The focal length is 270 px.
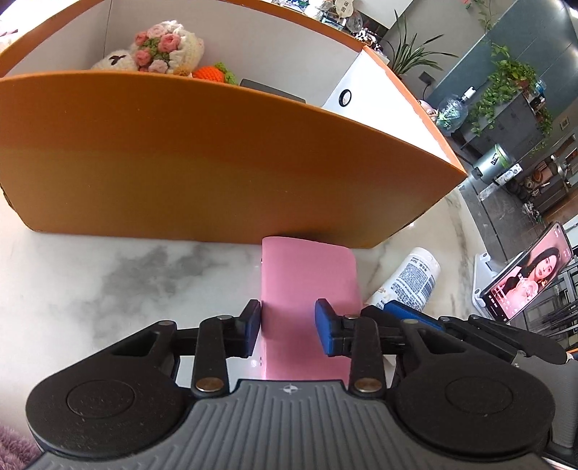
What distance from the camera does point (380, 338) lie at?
3.55 inches

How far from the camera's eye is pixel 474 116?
6.434ft

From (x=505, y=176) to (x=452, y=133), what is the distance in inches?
43.81

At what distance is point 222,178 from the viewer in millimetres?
124

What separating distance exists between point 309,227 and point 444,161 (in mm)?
102

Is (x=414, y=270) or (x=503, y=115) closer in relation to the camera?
(x=414, y=270)

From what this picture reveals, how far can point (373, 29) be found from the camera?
1433mm

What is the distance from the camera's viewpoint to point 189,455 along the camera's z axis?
0.122 ft

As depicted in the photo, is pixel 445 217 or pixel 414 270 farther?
pixel 445 217

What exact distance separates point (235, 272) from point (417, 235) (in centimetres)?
22.7

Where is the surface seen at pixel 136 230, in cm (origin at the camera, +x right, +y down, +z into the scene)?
(-9.5, -0.6, 14.8)

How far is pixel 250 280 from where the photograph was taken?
18.2 centimetres

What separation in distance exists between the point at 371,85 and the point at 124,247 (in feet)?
0.921

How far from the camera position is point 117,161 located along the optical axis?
0.317ft

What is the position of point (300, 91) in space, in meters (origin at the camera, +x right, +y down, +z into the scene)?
(0.013, -0.190, 0.305)

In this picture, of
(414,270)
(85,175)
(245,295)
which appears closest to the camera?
(85,175)

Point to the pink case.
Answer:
(307,289)

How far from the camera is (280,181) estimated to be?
135 millimetres
